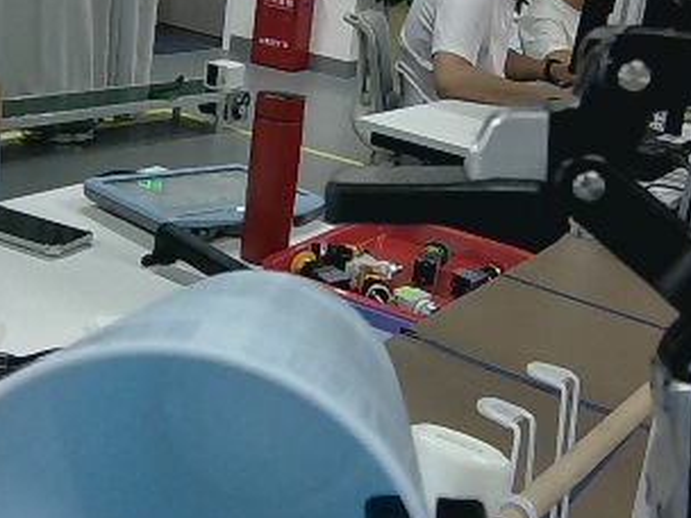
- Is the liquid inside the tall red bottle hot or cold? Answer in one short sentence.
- I can't tell from the photo whether the bottle holds anything hot or cold.
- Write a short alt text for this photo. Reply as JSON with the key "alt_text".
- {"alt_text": "A cluttered work table with a light blue round object in the foreground, a tray of small parts and a bottle behind it, and people seated in the background."}
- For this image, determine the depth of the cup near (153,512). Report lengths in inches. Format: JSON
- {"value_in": 8.1}
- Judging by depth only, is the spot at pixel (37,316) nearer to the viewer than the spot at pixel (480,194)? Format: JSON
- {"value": false}
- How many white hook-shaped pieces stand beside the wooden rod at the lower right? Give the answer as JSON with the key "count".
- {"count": 2}
